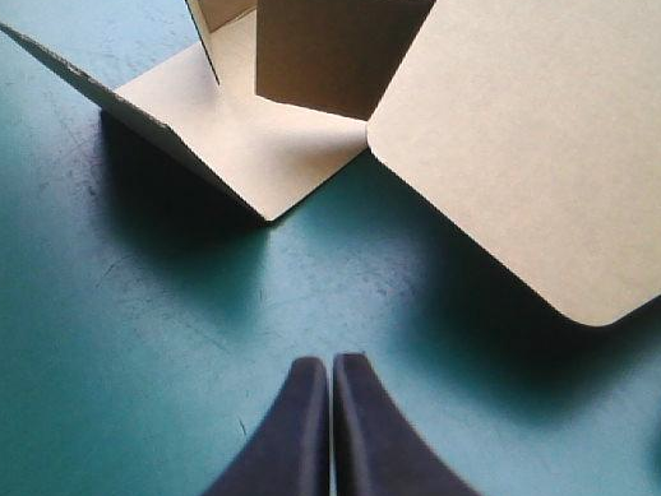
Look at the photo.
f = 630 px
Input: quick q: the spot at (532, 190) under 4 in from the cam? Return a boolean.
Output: False
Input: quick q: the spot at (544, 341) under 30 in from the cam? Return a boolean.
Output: True
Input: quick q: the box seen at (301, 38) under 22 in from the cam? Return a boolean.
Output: True
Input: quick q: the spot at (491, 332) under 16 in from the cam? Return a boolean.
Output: True
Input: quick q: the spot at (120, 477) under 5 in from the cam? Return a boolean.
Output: False
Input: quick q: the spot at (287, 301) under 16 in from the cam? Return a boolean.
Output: True
